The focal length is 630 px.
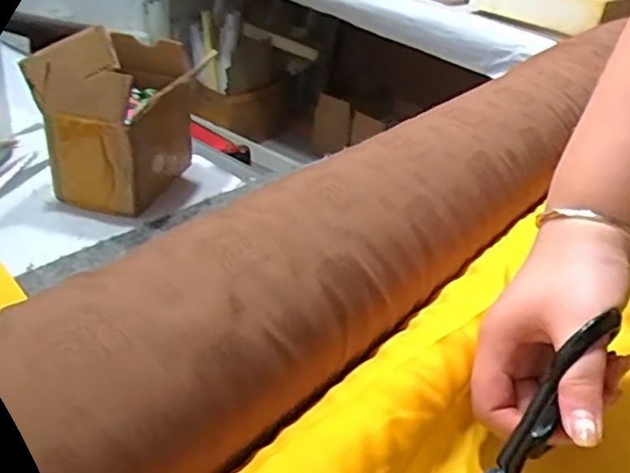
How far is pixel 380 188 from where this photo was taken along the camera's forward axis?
0.409 metres

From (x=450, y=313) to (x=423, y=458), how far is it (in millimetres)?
97

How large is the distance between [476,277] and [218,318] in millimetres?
214

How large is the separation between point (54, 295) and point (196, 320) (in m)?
0.067

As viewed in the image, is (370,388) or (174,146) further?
(174,146)

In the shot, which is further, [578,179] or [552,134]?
[552,134]

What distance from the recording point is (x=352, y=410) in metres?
0.328

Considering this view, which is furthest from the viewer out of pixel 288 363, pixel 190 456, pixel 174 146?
pixel 174 146

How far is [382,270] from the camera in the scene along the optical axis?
381 millimetres

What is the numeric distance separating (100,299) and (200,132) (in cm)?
112.1

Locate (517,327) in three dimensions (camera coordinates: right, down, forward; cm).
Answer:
(11.2, 5.0, 34.8)

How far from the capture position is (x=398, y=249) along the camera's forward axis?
39.5 centimetres

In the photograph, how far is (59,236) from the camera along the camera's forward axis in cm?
53.4

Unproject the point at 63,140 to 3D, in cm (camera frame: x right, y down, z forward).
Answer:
(-21.6, -8.2, 54.2)

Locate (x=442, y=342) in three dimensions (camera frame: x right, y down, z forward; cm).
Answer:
(7.6, 6.3, 37.9)

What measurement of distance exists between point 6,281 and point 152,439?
25.3 cm

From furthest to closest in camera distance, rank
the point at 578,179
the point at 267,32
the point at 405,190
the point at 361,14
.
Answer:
the point at 267,32
the point at 361,14
the point at 405,190
the point at 578,179

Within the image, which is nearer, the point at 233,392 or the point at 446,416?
the point at 233,392

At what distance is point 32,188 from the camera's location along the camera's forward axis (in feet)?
1.927

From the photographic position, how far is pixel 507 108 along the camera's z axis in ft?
1.833

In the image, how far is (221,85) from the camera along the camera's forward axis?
6.973 feet

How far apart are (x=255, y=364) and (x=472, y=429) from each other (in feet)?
0.510

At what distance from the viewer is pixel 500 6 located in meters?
1.374
